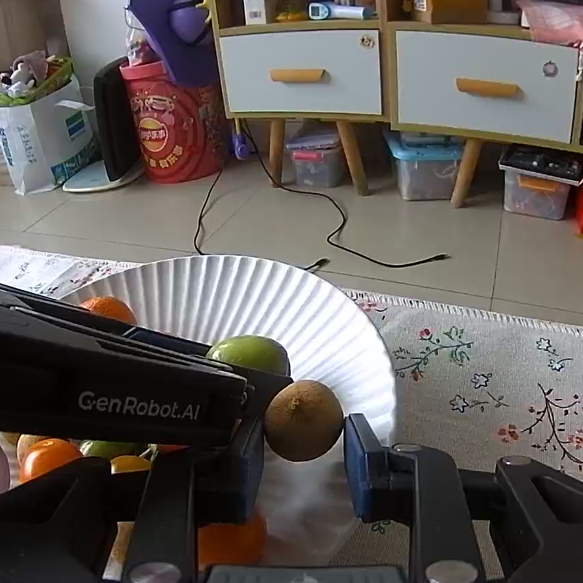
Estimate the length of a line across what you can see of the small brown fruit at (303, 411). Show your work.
Real span ≈ 2.3 cm
Edges: (303, 380), (303, 461)
Span in pixels = 461 - 380 = 81 px
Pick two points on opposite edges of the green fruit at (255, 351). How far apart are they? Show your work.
Real span ≈ 2.9 cm
Edges: (216, 343), (288, 359)
Span in pixels = √((288 - 216)² + (359 - 343)²) = 74 px
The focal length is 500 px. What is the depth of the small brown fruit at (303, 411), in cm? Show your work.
Distance = focal length · real span / span in pixels = 500 · 2.3 / 81 = 14.2 cm
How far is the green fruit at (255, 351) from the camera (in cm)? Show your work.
Distance = focal length · real span / span in pixels = 500 · 2.9 / 74 = 19.6 cm
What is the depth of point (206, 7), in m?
1.008
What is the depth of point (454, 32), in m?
0.811
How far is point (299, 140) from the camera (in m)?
1.146
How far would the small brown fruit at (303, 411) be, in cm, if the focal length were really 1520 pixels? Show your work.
Distance = focal length · real span / span in pixels = 1520 · 2.3 / 81 = 43.2 cm
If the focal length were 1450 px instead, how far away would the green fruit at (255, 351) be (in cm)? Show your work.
Distance = focal length · real span / span in pixels = 1450 · 2.9 / 74 = 56.8 cm
